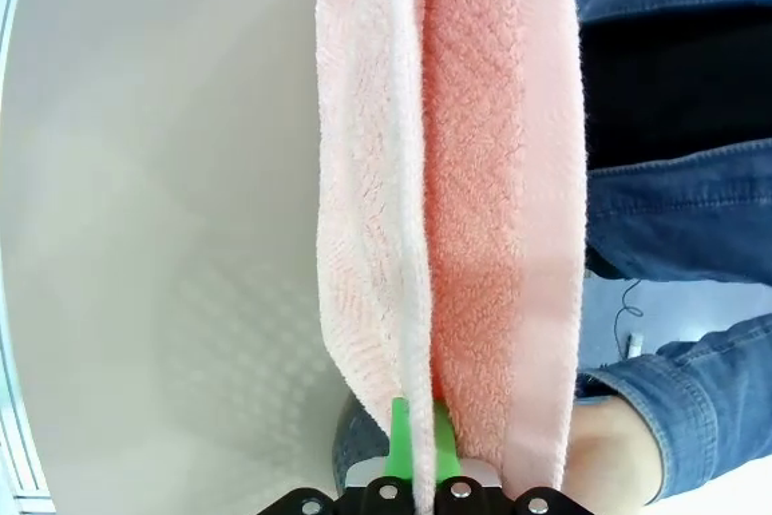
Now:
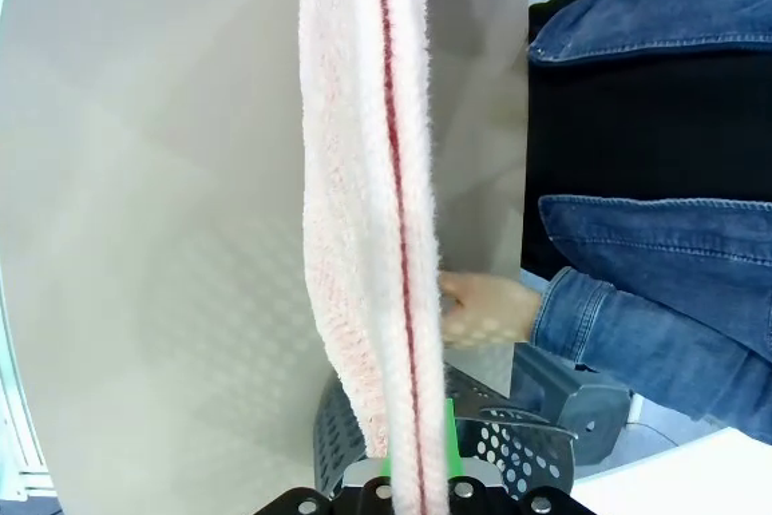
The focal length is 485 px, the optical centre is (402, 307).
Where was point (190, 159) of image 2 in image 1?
[211, 172]
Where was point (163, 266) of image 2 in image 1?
[180, 282]
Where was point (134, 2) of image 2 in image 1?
[155, 5]
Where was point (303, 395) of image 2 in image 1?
[321, 415]
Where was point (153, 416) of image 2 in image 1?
[165, 439]
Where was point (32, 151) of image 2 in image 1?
[41, 157]
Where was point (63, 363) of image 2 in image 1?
[69, 382]
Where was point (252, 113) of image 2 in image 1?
[276, 126]
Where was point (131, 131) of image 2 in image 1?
[149, 140]
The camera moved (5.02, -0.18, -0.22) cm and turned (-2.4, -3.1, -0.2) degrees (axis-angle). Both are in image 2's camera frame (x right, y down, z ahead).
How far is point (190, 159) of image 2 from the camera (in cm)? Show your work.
In image 1: (211, 172)
Lens distortion: too large to triangulate
Estimated depth: about 43.3 cm
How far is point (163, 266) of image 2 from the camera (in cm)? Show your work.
In image 1: (180, 282)
Lens distortion: too large to triangulate
Estimated depth: about 45.2 cm
